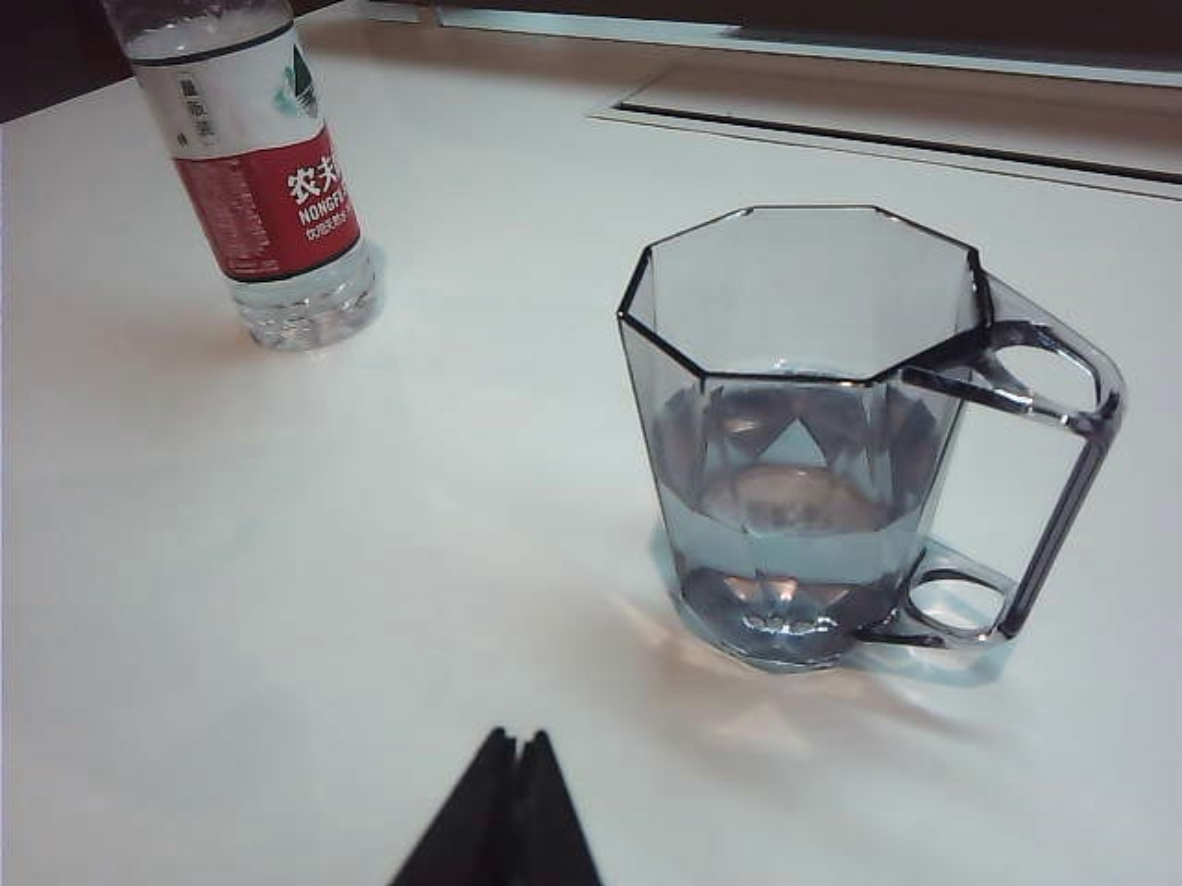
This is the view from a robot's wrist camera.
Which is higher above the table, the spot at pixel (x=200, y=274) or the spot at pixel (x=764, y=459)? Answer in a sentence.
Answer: The one that's higher is the spot at pixel (x=764, y=459).
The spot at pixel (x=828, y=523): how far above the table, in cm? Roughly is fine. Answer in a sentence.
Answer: Relative to the table, the height of the spot at pixel (x=828, y=523) is 6 centimeters.
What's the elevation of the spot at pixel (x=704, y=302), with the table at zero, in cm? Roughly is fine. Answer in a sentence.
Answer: Measured up from the table, the spot at pixel (x=704, y=302) is at 8 centimeters.
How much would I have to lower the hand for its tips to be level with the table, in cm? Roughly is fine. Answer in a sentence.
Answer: To bring its tips level with the table, the hand must descend 11 centimeters.
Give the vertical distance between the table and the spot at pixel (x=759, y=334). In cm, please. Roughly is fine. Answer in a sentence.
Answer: The spot at pixel (x=759, y=334) is 7 centimeters above the table.
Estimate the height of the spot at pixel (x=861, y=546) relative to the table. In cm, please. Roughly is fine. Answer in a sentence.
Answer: Measured up from the table, the spot at pixel (x=861, y=546) is at 5 centimeters.
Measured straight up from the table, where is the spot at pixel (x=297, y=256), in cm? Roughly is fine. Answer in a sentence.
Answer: Relative to the table, the height of the spot at pixel (x=297, y=256) is 4 centimeters.
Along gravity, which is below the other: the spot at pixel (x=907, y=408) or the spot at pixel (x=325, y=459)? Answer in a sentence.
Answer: Of the spot at pixel (x=907, y=408) and the spot at pixel (x=325, y=459), the spot at pixel (x=325, y=459) is lower.
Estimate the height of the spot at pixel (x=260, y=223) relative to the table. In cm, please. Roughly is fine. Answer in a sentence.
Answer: Relative to the table, the height of the spot at pixel (x=260, y=223) is 6 centimeters.
